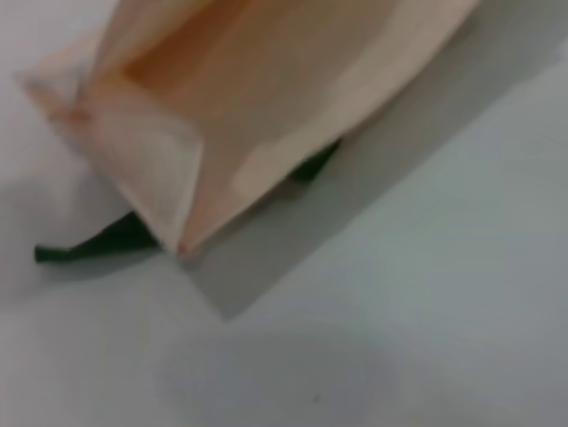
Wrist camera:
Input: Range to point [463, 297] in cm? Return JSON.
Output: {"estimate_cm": 33.0}
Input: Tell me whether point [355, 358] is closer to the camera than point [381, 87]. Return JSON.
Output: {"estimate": true}
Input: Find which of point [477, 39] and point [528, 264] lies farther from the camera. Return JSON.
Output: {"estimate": "point [477, 39]"}
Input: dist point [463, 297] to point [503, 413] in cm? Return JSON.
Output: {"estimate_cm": 5.8}
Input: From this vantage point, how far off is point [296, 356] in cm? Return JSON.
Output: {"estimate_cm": 33.7}
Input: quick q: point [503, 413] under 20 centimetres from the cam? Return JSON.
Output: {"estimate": false}
